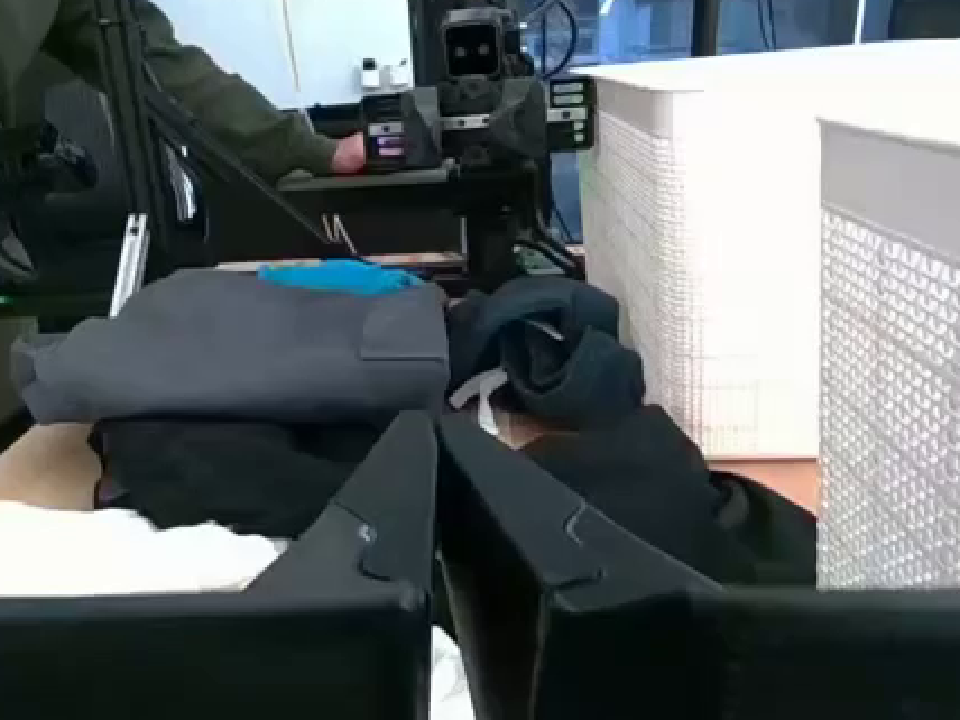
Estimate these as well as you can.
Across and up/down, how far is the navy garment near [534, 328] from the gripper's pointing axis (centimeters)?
right 9.3 centimeters, down 11.8 centimeters
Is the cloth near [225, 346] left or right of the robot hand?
left
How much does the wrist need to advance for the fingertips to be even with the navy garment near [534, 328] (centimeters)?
about 35.1 centimeters
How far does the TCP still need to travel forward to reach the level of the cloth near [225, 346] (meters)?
about 0.326 meters
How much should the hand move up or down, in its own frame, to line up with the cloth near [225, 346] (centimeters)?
down 12.1 centimeters
